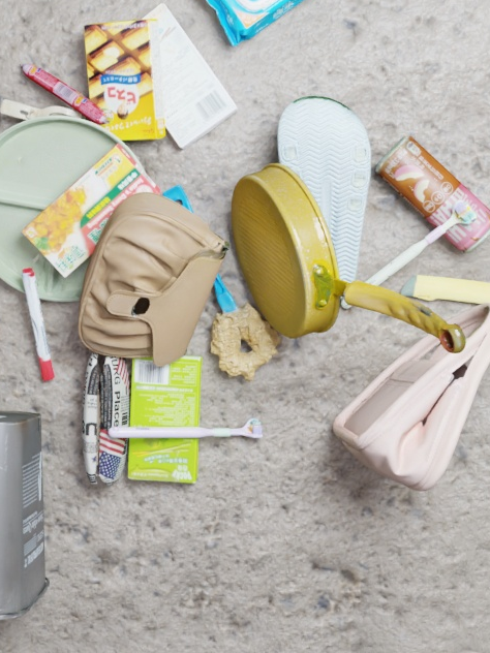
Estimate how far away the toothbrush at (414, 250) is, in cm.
110.0
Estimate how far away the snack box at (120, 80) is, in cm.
113.1
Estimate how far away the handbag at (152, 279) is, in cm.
110.4
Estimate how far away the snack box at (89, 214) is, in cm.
112.4
